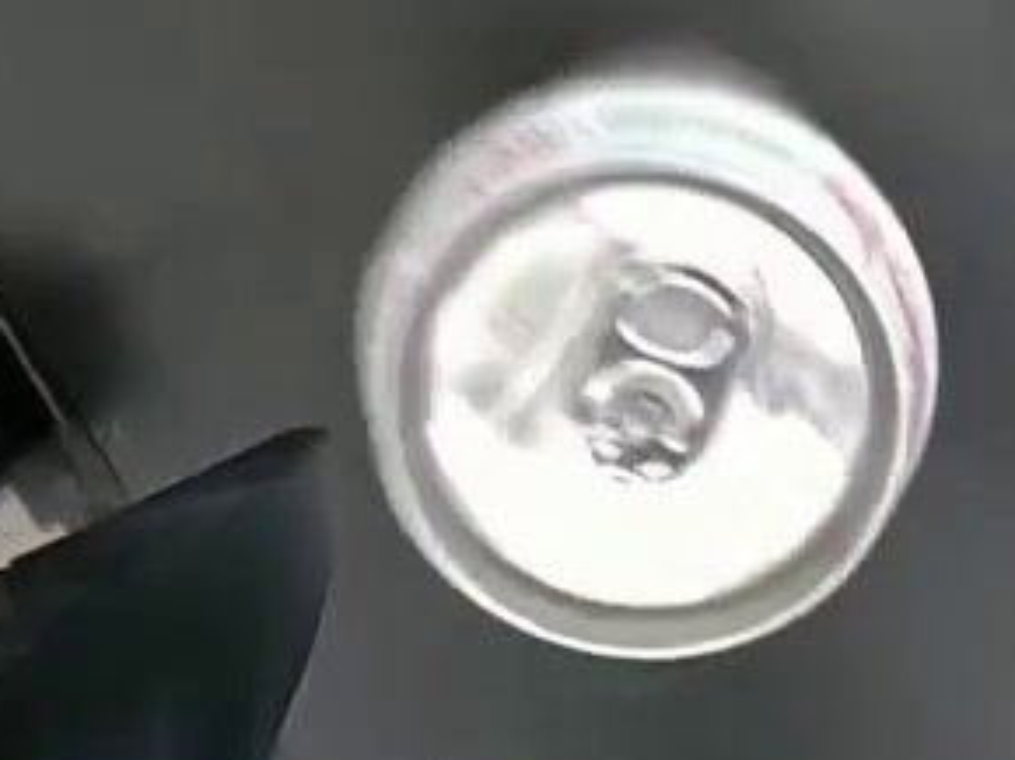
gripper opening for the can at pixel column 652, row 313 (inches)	2.7
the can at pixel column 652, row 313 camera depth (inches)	4.9
